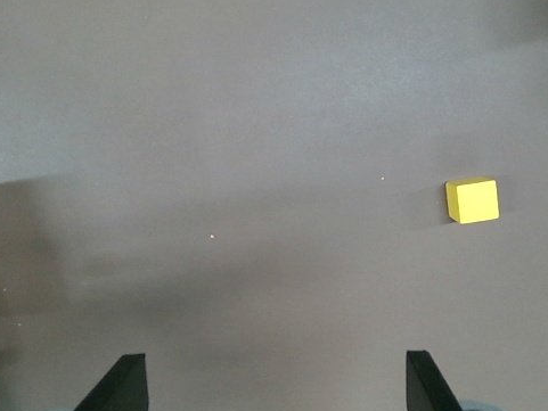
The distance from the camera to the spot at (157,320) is 64.7 centimeters.
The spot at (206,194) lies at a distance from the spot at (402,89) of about 29.7 centimeters.
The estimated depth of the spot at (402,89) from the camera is 56.6 centimeters.
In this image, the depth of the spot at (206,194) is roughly 61.0 centimeters.
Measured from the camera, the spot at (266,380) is 64.9 centimeters away.
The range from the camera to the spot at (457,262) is 59.7 centimeters.
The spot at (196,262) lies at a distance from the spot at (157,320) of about 10.5 centimeters.
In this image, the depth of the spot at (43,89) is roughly 60.4 centimeters.
